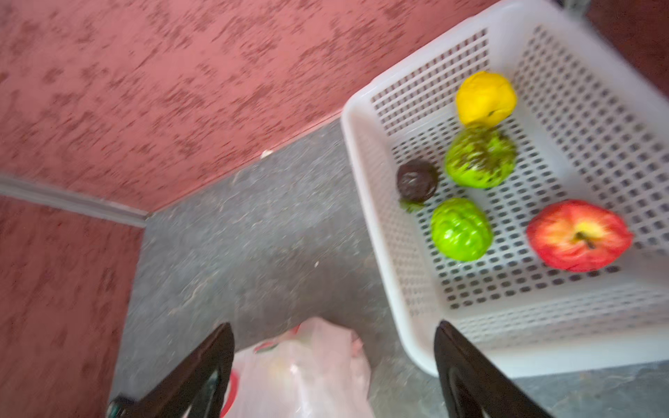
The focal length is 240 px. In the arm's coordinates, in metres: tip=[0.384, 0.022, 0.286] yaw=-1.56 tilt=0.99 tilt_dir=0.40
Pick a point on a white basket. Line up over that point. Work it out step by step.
White basket: at (543, 326)
Where the gripper would land: (416, 323)
Offset right in the picture ≈ 0.106 m
Offset up in the picture ≈ -0.002 m
Picture right, in the arm's axes = (cos(yaw), sin(yaw)) = (cos(-1.56), sin(-1.56)) = (0.011, -1.000)
Picture up, in the arm's axes = (-sin(yaw), cos(yaw)) = (1.000, 0.011)
Move = offset right × picture right + offset up × picture up = 0.106 × (0.011, -1.000) + (-0.002) × (1.000, 0.011) = (-0.001, -0.106) m
Goal = tip + move = (0.384, 0.022) + (-0.001, -0.106) = (0.383, -0.084) m
Length of the move = √((-0.001)² + (-0.106)²) = 0.106 m
Lined up already (within 0.02 m)? 0.106 ≥ 0.02, so no
